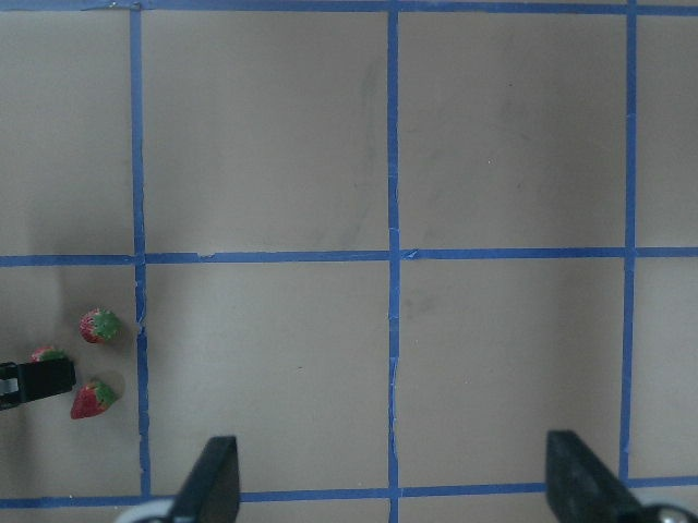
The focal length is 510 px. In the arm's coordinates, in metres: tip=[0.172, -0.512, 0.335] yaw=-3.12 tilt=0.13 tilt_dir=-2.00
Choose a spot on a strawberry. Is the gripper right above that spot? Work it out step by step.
Strawberry: at (95, 397)
Spot straight below the gripper: (348, 326)
Error right in the picture ≈ -0.233 m
Error up in the picture ≈ -0.054 m
Picture right, in the arm's axes = (cos(yaw), sin(yaw)) = (cos(-3.12), sin(-3.12)) = (-1.000, -0.022)
Picture up, in the arm's axes = (-sin(yaw), cos(yaw)) = (0.022, -1.000)
Move = error right × picture right + error up × picture up = -0.233 × (-1.000, -0.022) + (-0.054) × (0.022, -1.000) = (0.232, 0.059) m
New position = tip + move = (0.172, -0.512) + (0.232, 0.059) = (0.404, -0.453) m
Length of the move = √(0.232² + 0.059²) = 0.239 m
Lined up (within 0.02 m)? 0.239 ≥ 0.02, so no
